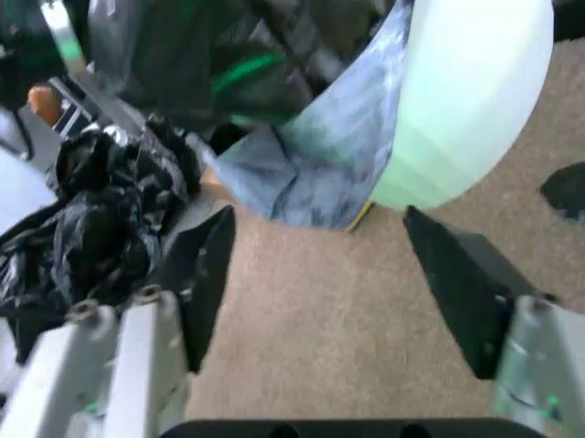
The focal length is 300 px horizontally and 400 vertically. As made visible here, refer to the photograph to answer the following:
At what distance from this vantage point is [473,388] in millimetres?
309

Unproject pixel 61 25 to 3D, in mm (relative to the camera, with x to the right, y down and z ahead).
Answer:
(-172, -111, 224)

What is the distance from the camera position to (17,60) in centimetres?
22.4

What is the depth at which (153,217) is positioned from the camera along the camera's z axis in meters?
0.85

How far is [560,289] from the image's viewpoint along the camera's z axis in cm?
30.2

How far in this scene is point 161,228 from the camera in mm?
852

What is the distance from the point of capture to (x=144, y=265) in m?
0.79

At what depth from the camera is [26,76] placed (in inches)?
9.15

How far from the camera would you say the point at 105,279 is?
29.70 inches

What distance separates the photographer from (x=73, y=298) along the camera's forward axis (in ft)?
2.38
